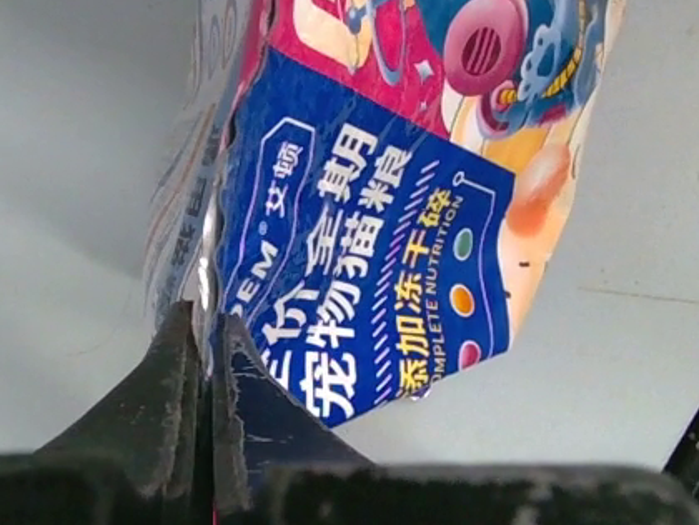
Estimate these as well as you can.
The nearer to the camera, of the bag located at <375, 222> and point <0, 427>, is the bag located at <375, 222>.
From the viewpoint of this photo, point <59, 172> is 46 centimeters away.
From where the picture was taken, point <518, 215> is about 29 centimeters away.
